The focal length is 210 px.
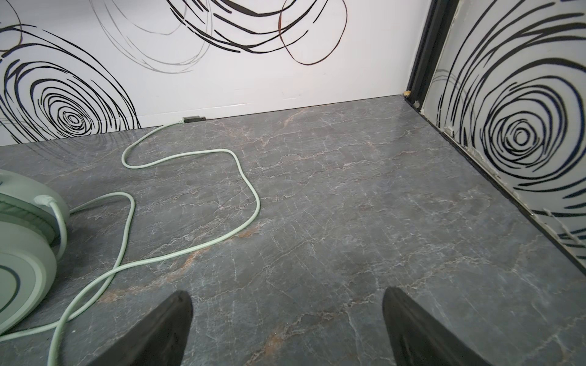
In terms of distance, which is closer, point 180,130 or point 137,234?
point 137,234

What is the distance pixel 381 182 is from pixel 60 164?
1.773ft

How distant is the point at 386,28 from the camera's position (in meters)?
0.373

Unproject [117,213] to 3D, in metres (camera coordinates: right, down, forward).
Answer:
(-0.223, 0.039, 0.270)

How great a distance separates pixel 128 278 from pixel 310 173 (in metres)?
0.230

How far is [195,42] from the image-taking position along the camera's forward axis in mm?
384

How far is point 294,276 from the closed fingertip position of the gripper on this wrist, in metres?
0.100

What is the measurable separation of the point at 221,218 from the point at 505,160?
1.273 ft

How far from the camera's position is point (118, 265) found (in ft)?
0.708

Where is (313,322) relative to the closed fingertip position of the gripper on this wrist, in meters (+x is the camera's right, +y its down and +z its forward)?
(0.023, 0.054, 0.068)

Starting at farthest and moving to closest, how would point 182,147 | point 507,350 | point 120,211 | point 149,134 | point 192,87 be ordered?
1. point 192,87
2. point 149,134
3. point 182,147
4. point 120,211
5. point 507,350

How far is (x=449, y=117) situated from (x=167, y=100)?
56.9 centimetres

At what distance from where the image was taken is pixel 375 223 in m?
0.217

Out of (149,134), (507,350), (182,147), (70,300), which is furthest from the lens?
(149,134)

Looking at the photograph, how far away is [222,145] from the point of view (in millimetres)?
355

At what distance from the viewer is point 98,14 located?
356mm

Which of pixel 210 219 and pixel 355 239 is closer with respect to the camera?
pixel 355 239

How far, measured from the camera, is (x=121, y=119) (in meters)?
0.473

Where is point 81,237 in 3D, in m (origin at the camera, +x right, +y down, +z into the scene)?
(-0.250, 0.063, 0.248)

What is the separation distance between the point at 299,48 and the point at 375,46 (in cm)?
14.6

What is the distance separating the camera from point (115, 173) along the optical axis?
0.332 meters

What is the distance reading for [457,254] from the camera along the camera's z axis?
0.186 metres

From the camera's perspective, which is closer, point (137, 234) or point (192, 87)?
point (137, 234)

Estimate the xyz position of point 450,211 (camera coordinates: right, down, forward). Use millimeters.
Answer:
(174, 30, 217)

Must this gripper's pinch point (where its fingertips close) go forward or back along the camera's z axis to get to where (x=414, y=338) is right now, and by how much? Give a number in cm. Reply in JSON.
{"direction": "back", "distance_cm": 2.2}

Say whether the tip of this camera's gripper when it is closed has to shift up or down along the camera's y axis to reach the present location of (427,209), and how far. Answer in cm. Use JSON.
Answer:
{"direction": "up", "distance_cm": 2.2}
